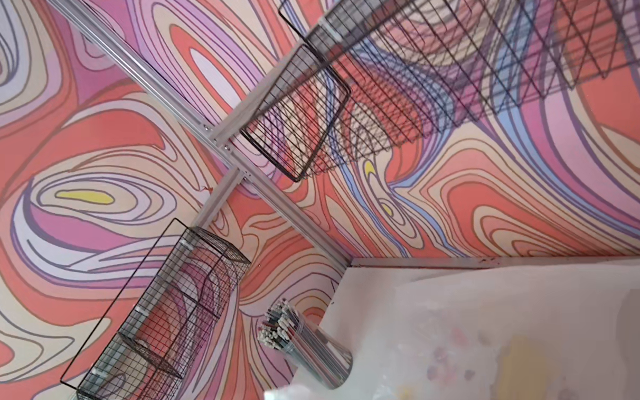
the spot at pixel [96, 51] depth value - 28.8 in
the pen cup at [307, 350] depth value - 25.6 in
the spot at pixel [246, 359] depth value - 31.9 in
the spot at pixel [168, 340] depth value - 28.0 in
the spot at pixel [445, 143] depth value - 21.4 in
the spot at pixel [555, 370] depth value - 17.9 in
